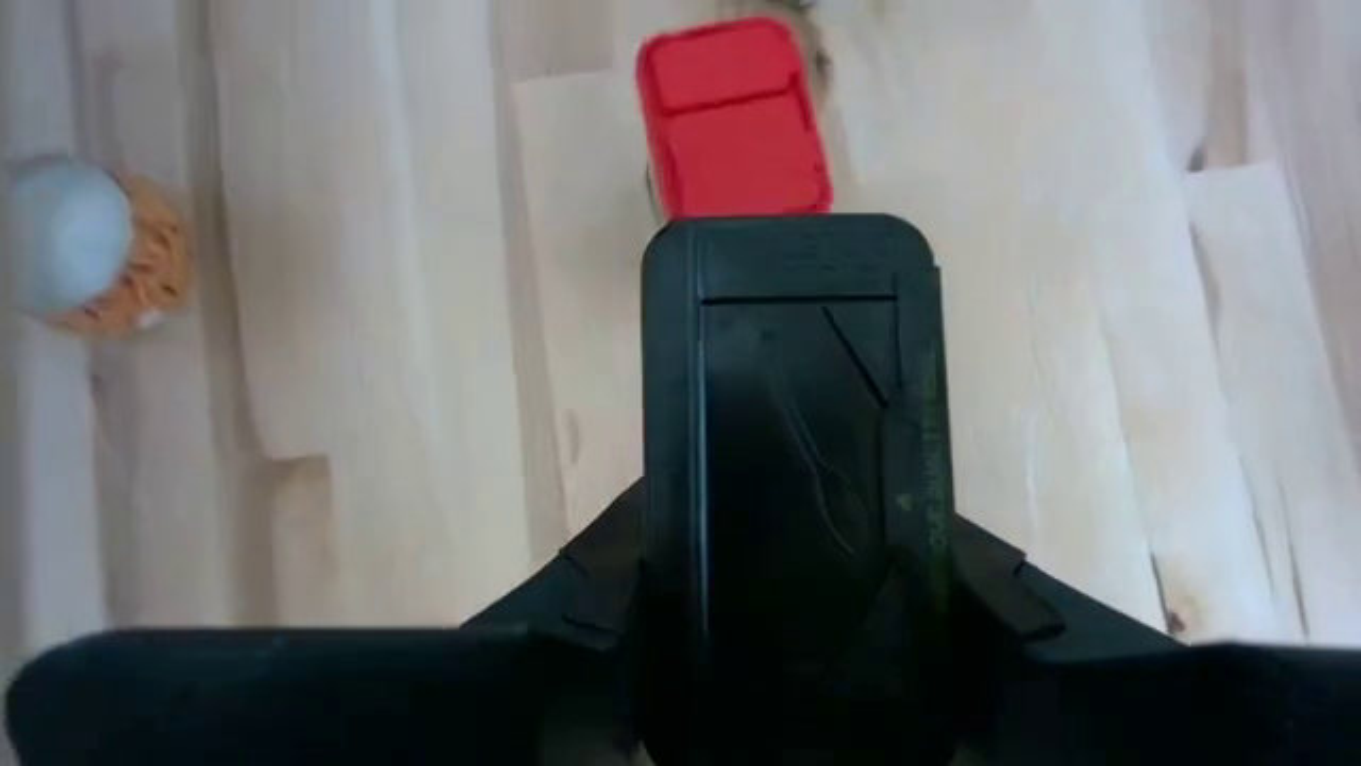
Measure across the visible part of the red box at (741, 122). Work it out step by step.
Actual size ~ 4.9 cm
Opposite edges: (646, 137), (812, 111)
Apparent size = sqrt((812 - 646)**2 + (137 - 111)**2) = 168 px
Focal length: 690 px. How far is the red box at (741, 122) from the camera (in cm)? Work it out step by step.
Distance = focal length * actual size / apparent size = 690 * 4.9 / 168 = 20.1 cm
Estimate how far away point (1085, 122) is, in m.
0.29
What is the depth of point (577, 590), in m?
0.07
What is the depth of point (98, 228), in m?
0.24
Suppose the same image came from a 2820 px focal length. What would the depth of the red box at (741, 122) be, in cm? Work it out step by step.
Distance = focal length * actual size / apparent size = 2820 * 4.9 / 168 = 82.3 cm
